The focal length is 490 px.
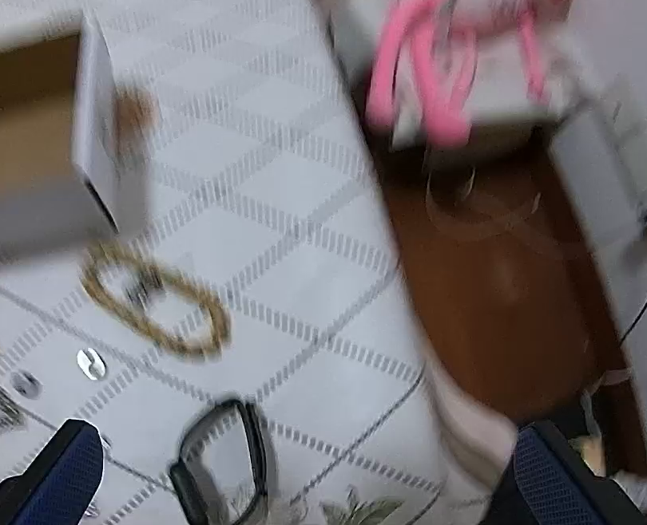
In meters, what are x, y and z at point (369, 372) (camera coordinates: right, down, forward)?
(0.027, 0.063, 0.278)

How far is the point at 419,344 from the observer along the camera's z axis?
30.1cm

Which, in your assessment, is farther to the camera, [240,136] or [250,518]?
[240,136]

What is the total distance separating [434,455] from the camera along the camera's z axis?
0.880ft

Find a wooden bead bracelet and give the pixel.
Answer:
[157, 305]

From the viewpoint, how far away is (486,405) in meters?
0.730

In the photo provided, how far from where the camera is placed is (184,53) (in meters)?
0.336

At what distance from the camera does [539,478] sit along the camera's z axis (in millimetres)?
95

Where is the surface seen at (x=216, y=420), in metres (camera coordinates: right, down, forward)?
(-0.059, 0.087, 0.259)

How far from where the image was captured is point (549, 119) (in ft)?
2.373

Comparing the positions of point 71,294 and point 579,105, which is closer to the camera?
point 71,294

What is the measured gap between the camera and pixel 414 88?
641mm

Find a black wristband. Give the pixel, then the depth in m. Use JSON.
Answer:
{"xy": [225, 472], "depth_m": 0.250}

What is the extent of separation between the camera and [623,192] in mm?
651

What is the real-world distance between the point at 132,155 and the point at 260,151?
86 mm

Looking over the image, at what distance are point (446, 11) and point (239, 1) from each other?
0.442m

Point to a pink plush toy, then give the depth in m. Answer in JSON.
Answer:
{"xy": [465, 13], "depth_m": 0.672}

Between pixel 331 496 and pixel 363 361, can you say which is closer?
pixel 331 496

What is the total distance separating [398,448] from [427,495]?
0.111 ft

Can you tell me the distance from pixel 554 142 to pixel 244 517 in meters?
0.790
